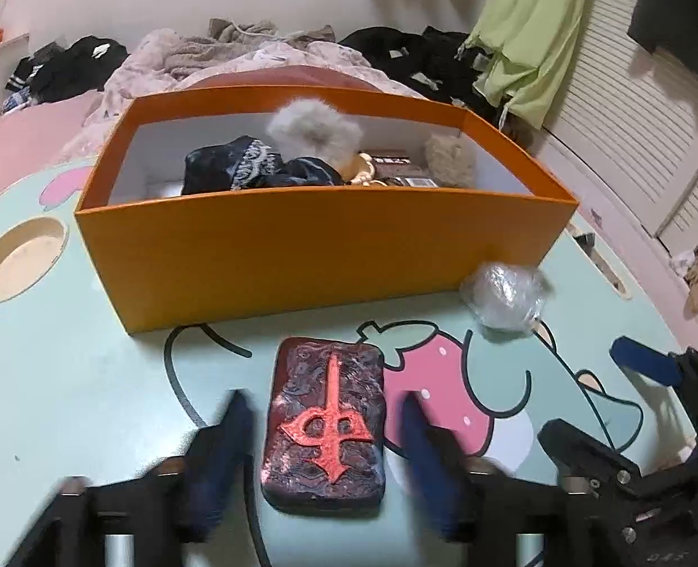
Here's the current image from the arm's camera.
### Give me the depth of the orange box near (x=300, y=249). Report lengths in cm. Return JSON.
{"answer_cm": 12.4}

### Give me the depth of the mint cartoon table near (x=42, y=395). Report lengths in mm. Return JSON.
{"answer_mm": 97}

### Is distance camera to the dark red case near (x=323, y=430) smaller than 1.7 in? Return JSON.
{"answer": false}

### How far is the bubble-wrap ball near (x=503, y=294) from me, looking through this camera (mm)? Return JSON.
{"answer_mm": 158}

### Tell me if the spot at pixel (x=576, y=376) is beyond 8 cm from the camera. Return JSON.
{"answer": true}

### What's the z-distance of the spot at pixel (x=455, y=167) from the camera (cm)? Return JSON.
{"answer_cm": 22.6}

